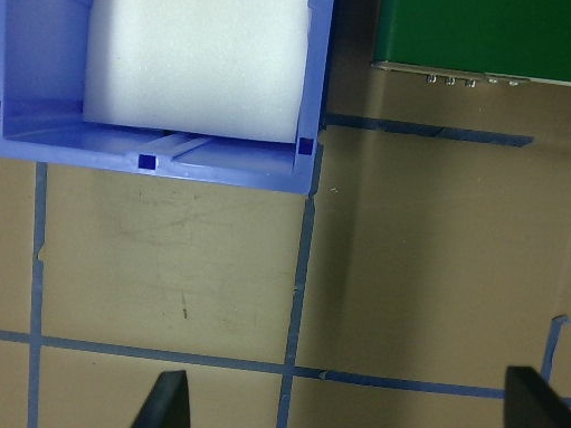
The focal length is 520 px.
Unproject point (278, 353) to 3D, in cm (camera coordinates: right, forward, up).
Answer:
(-0.6, 49.3, -13.1)

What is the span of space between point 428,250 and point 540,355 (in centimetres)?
14.7

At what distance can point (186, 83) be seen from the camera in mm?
406

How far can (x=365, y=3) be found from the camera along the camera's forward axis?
417 millimetres

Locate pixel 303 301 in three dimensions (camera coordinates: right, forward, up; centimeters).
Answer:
(1.7, 48.0, -8.0)

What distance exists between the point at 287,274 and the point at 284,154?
131mm

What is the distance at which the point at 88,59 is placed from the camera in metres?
0.407

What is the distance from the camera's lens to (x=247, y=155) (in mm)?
370

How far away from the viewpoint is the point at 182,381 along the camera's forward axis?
0.453 ft

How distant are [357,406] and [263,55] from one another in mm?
335

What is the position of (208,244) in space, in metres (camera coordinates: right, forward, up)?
(-0.070, 0.473, -0.027)

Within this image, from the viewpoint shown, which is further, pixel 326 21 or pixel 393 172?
pixel 393 172

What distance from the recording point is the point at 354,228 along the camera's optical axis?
0.461m

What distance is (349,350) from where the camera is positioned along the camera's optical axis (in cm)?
48.8

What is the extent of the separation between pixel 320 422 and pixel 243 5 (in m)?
0.386

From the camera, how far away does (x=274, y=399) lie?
0.504m

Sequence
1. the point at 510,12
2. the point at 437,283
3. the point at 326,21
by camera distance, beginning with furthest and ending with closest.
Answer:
the point at 437,283, the point at 510,12, the point at 326,21

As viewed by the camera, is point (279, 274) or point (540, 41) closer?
point (540, 41)

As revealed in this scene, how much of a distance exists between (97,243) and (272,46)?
9.41 inches

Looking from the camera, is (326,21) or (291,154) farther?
(291,154)

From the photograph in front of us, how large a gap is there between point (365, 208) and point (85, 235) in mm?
256

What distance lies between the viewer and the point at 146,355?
50.2 cm

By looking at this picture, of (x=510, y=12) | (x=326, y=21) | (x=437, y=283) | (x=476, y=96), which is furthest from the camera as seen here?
(x=437, y=283)
